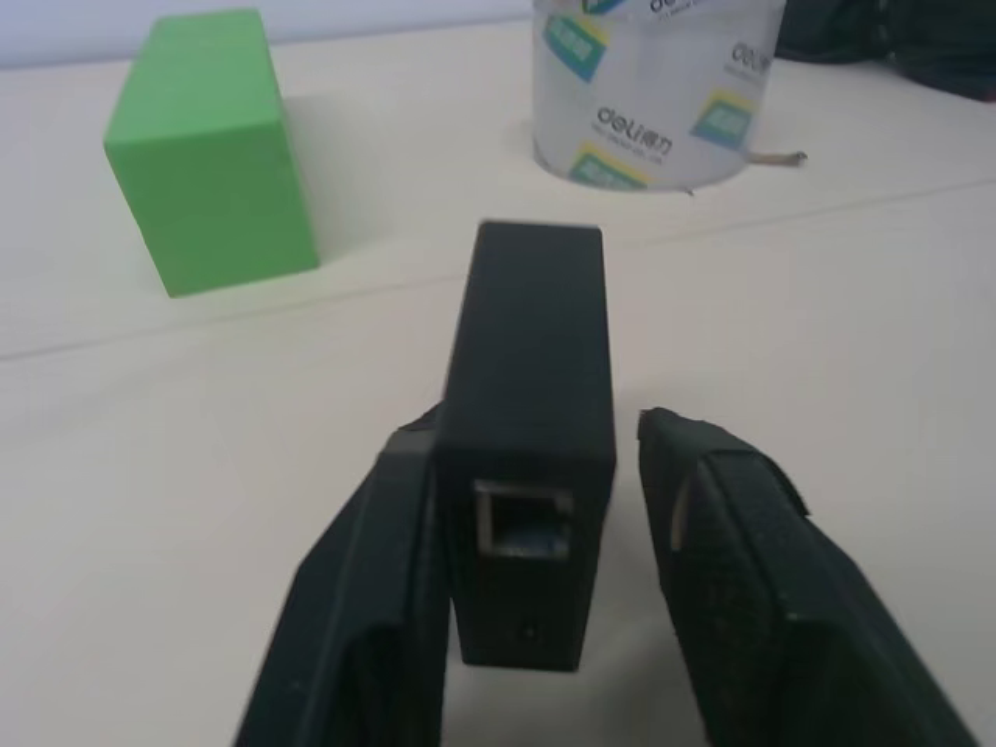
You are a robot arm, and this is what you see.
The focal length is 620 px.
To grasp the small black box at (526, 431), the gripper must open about 19 mm.
